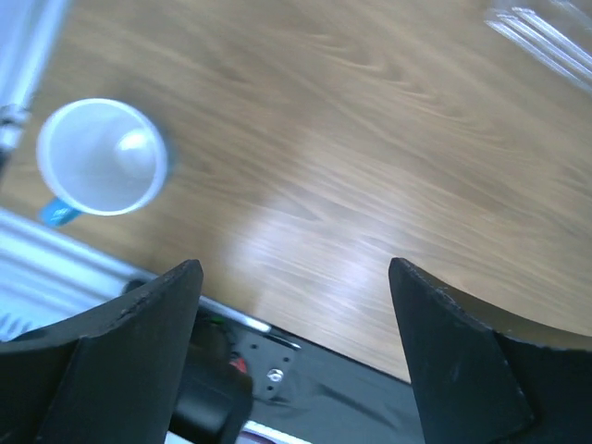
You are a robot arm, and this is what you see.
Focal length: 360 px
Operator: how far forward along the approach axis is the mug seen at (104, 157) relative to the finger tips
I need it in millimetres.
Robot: 161 millimetres along the approach axis.
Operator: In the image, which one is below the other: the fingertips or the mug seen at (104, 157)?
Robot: The fingertips appear below the mug seen at (104, 157) in the image.
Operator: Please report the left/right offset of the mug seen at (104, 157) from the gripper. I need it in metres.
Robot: Maybe 0.166 metres to the left.
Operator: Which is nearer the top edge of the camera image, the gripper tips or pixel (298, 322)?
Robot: The gripper tips are closer to the top edge than pixel (298, 322).
